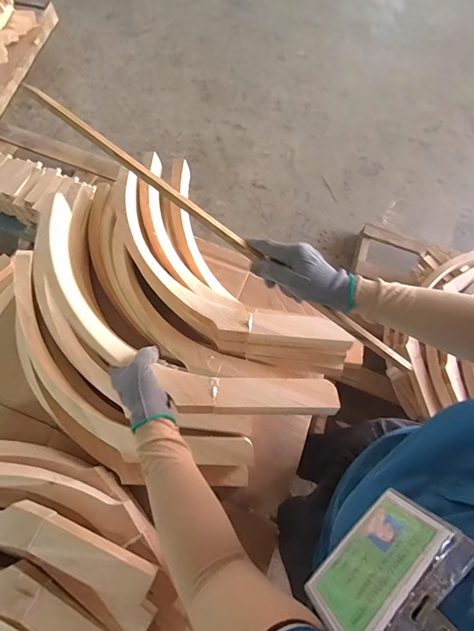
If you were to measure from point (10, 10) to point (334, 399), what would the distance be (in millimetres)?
2782

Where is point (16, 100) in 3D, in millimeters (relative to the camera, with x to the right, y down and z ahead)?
(-1310, -1278, 1984)

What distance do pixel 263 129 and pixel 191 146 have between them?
0.423 metres

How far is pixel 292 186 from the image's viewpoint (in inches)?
68.42

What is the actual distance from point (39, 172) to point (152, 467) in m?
1.484

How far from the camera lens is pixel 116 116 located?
1.909m

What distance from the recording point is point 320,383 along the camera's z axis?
495 millimetres

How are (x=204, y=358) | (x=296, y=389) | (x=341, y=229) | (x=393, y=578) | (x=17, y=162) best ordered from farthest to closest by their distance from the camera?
(x=341, y=229)
(x=17, y=162)
(x=204, y=358)
(x=296, y=389)
(x=393, y=578)

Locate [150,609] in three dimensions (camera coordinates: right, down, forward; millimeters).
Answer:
(-126, 427, 486)

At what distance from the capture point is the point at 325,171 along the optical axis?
5.929 feet

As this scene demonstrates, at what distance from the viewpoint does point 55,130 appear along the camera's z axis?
1844 mm

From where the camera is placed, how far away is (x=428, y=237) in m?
1.725

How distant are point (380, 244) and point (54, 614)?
1.599 meters

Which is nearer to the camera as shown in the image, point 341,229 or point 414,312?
point 414,312

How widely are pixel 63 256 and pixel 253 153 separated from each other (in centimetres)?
149.3

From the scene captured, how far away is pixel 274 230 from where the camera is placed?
163.8 cm

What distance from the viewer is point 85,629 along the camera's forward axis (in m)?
0.458

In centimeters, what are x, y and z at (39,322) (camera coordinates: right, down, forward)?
(-39.4, 1.4, 66.6)

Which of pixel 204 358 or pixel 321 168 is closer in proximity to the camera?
pixel 204 358

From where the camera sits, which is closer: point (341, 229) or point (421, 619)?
point (421, 619)

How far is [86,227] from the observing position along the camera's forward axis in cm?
79.6

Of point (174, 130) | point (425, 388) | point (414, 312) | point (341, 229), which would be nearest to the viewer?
point (414, 312)

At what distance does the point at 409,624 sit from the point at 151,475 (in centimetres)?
28.1
